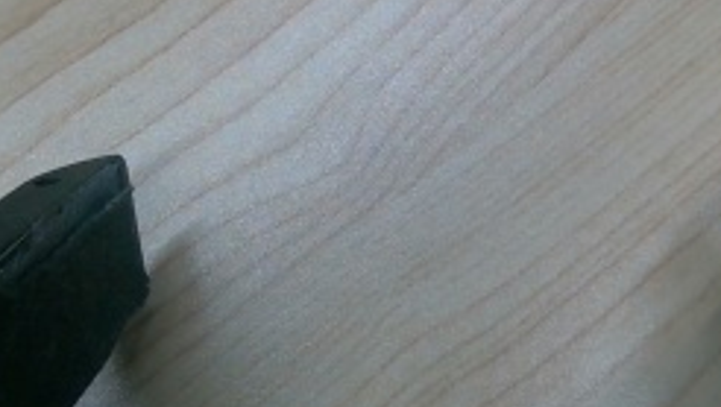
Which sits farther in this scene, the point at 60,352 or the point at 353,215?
the point at 353,215

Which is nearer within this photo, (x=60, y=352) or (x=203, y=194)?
(x=60, y=352)

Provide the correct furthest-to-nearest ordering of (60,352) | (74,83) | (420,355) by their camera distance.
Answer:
(74,83) > (420,355) > (60,352)

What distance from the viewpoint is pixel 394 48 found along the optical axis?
113 mm

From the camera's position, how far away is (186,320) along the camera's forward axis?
0.097 m

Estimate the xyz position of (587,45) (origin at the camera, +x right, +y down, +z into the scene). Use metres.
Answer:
(0.041, -0.029, 0.112)

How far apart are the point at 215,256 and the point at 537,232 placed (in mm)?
51

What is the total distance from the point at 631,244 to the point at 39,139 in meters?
0.099

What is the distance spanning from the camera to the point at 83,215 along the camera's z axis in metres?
0.075

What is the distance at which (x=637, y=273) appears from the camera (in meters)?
0.096

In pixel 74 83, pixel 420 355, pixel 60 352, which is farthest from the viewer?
pixel 74 83

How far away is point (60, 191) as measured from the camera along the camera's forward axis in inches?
2.95

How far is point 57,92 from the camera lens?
11.3cm

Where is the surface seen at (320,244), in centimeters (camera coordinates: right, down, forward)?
(-0.6, 0.6, 10.1)

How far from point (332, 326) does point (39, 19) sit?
0.079 metres

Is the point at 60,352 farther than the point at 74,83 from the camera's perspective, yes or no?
No

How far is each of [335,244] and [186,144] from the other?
3.1 cm

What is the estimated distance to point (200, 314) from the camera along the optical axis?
0.097 meters

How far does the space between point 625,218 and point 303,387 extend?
0.057 m

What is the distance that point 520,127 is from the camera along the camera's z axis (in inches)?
4.19

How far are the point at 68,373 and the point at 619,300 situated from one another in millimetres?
75

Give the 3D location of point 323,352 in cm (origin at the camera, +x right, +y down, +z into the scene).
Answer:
(-0.5, 2.2, 9.4)

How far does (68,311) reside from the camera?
0.071 metres
